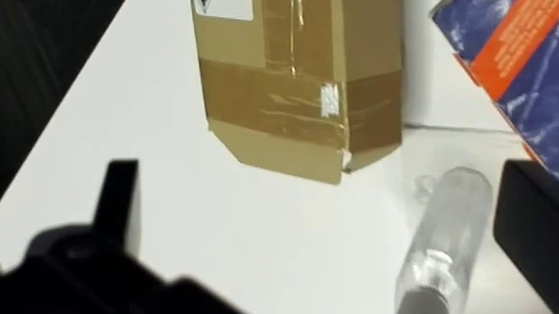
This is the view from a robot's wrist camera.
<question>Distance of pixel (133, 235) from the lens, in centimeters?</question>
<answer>13.8 centimeters</answer>
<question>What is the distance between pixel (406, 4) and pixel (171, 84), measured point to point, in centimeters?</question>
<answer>20.7 centimeters</answer>
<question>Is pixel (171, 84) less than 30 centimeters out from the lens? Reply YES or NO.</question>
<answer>NO</answer>
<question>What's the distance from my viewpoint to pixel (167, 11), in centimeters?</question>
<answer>51.1 centimeters</answer>
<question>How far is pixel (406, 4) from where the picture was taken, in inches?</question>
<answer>16.9 inches</answer>
